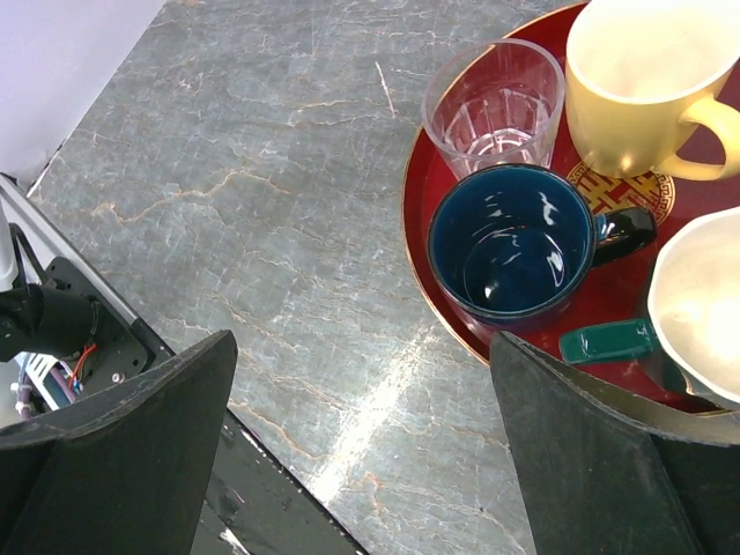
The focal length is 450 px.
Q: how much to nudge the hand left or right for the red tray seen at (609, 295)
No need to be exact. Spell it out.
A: Right by sixteen centimetres
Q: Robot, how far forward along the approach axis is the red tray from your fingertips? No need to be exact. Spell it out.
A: Ten centimetres
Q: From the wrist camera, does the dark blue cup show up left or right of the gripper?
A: Right
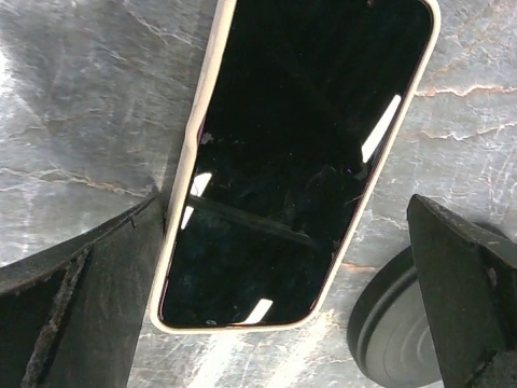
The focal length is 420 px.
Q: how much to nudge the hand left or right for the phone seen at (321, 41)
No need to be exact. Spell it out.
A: Right by one centimetre
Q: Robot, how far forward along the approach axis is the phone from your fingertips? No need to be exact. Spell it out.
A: Three centimetres
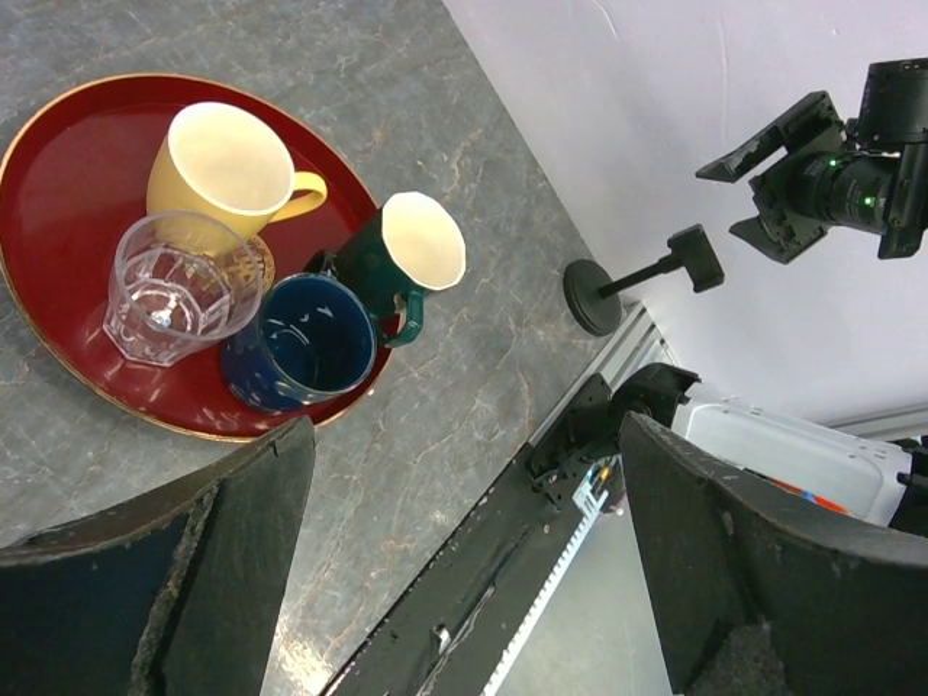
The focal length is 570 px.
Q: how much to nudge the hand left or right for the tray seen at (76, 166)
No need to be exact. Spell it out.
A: Left by twenty-eight centimetres
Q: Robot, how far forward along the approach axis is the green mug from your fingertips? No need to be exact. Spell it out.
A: Twenty-six centimetres
